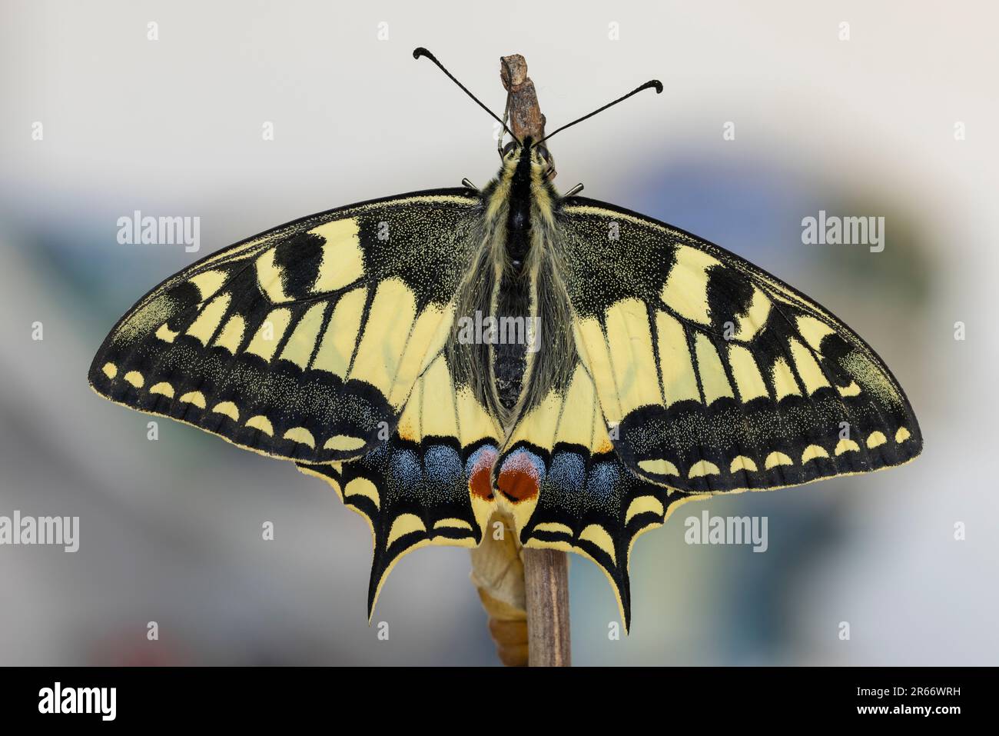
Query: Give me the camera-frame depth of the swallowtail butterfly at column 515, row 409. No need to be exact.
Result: ~12 cm
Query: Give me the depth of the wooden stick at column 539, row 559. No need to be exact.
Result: ~12 cm
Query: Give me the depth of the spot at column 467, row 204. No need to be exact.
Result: ~13 cm
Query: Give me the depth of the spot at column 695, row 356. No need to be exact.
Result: ~12 cm
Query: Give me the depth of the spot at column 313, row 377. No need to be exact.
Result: ~12 cm
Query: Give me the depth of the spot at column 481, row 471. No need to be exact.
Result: ~12 cm
